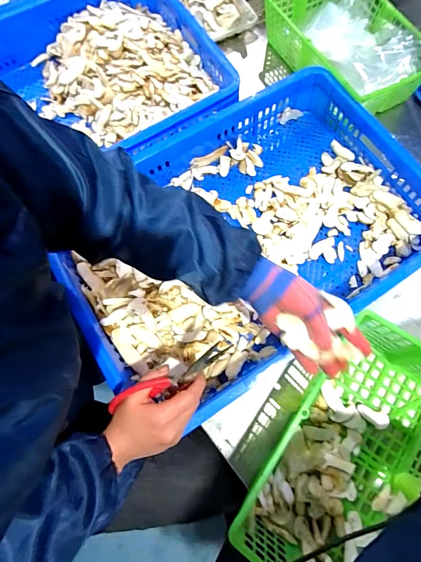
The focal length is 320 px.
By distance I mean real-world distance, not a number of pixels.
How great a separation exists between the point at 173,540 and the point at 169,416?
3.472 feet

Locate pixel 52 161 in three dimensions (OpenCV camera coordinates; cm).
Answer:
(-13.1, -10.2, 27.3)

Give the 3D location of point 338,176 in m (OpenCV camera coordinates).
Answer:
(0.253, -0.206, 0.584)

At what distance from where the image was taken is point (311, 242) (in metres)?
0.56

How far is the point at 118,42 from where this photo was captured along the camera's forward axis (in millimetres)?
611

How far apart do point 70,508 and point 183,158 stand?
530mm

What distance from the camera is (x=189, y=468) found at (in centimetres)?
50.5

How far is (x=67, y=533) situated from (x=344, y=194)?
617 millimetres

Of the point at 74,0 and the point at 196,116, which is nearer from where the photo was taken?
the point at 196,116

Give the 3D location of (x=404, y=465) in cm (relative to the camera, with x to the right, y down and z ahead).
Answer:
(30.1, 28.2, 47.9)

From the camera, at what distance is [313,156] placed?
61.1 centimetres

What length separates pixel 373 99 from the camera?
0.54 m

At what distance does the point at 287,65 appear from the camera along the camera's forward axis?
2.247 feet

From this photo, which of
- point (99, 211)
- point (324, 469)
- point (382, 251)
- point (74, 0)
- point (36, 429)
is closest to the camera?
point (36, 429)

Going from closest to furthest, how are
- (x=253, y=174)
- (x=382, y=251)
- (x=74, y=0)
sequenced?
(x=382, y=251), (x=253, y=174), (x=74, y=0)

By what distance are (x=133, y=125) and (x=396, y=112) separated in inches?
22.04

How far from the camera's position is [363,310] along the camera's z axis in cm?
44.2

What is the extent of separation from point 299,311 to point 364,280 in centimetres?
26.6

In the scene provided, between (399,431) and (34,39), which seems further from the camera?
(34,39)

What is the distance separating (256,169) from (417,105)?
1.249 feet

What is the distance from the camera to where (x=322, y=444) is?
477 millimetres

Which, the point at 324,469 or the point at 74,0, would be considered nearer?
the point at 324,469

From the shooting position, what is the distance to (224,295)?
1.163 ft
